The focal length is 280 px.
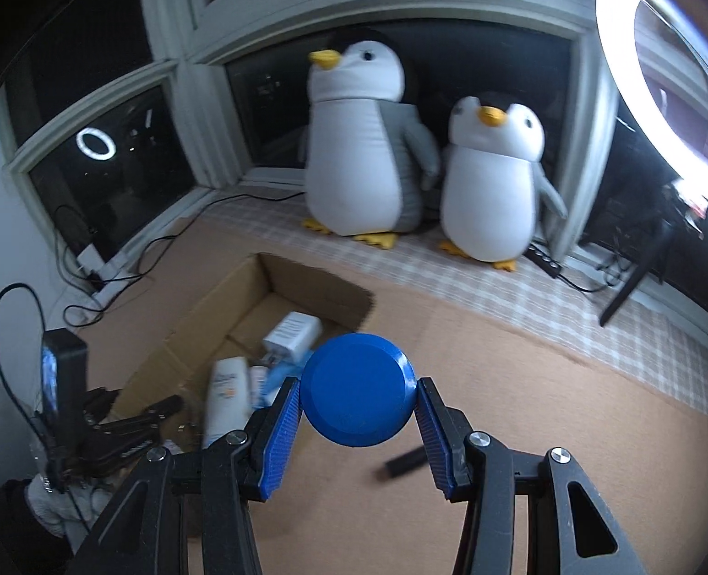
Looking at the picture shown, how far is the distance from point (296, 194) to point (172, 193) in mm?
337

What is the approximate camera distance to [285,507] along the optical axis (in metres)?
0.176

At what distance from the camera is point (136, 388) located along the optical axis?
0.691 feet

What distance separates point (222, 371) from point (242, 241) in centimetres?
25.4

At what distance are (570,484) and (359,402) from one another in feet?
0.272

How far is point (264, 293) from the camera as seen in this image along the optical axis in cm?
33.5

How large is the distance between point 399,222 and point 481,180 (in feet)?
0.423

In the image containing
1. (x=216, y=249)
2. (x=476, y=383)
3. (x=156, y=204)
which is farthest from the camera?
(x=156, y=204)

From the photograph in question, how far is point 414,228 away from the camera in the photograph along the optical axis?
38.3 centimetres

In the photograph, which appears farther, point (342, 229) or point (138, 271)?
point (138, 271)

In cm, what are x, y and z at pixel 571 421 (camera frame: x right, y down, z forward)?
(20.6, 12.1, 18.5)

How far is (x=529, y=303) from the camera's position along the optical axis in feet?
0.946

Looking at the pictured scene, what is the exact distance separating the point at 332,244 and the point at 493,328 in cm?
24.3

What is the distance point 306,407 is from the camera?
10.7cm

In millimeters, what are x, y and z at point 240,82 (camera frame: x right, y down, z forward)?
(-247, -457, 462)

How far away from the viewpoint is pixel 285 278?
31.2 cm

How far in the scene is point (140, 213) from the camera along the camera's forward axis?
19.82 inches

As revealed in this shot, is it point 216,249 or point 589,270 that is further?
point 216,249

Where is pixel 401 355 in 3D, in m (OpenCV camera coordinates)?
(0.020, 0.028, 0.113)

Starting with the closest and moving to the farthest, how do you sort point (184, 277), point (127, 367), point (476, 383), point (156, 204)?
point (476, 383) < point (127, 367) < point (184, 277) < point (156, 204)

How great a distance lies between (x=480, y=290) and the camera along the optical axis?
311 mm

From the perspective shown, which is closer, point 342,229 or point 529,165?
point 529,165

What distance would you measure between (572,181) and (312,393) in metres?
0.369
